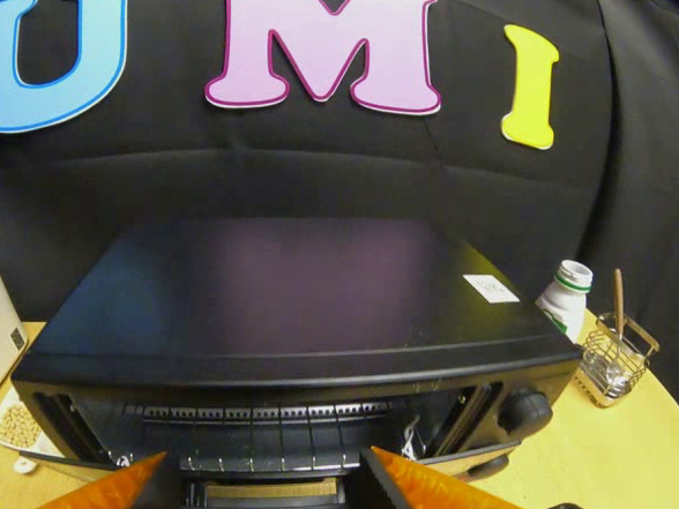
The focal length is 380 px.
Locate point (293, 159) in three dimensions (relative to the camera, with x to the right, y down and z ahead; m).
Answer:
(-0.063, -0.164, 0.550)

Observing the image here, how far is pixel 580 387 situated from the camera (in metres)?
0.411

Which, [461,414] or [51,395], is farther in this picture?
[461,414]

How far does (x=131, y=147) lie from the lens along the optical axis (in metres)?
0.466

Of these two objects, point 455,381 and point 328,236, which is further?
point 328,236

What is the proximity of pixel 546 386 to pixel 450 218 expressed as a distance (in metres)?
0.502

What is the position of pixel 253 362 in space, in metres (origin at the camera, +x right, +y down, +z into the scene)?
(-0.039, 0.057, 0.164)

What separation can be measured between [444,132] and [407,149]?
81 mm

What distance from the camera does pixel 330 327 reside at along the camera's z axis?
19.7 cm

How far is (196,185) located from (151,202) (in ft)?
0.244

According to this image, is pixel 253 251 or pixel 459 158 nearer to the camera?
pixel 253 251

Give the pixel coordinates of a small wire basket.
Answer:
(612, 358)

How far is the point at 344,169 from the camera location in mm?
579

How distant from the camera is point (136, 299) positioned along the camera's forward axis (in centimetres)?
20.4

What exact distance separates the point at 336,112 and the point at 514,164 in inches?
14.58

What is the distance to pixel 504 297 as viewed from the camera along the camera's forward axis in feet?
0.830

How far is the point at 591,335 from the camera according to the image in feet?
1.678

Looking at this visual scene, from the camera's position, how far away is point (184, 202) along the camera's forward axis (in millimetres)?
527
